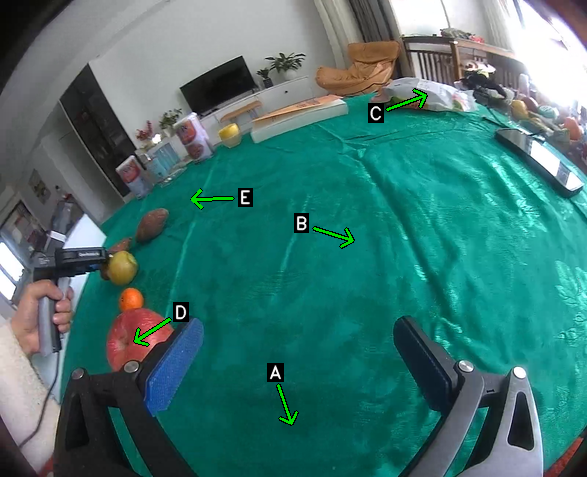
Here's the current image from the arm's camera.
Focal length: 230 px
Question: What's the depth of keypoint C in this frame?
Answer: 28.6 centimetres

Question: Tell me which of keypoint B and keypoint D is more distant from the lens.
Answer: keypoint B

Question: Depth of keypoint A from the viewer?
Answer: 10.7 centimetres

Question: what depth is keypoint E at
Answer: 35.2 centimetres

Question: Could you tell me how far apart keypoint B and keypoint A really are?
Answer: 14.3 centimetres

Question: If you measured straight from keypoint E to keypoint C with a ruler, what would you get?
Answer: 46.2 centimetres

